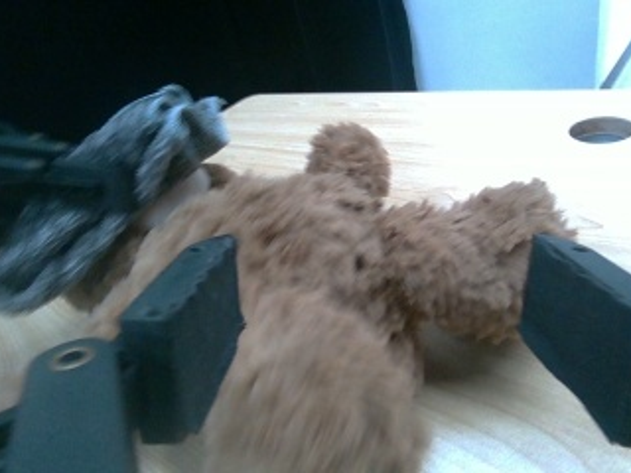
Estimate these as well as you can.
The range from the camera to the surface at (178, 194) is 24.2 cm.
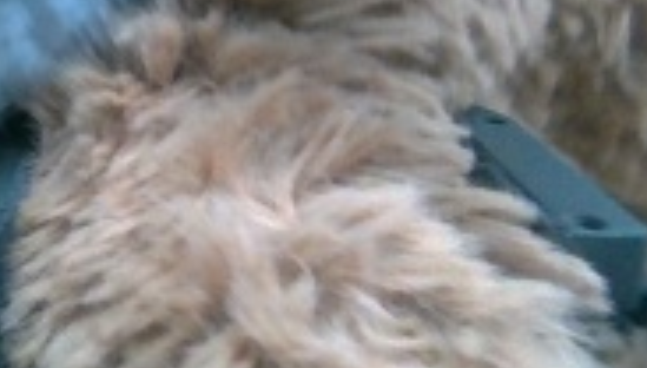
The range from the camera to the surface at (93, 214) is 7.1 cm.
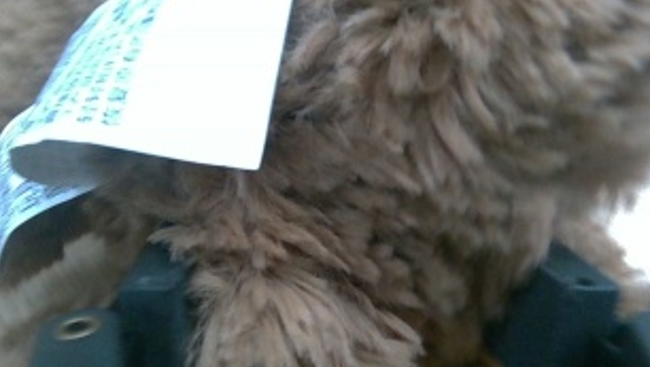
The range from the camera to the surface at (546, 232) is 8.0 cm.
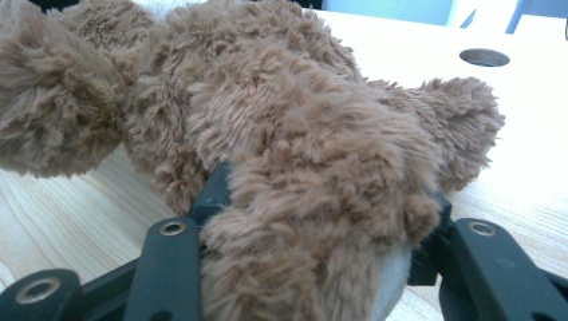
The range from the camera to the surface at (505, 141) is 22.8 cm.
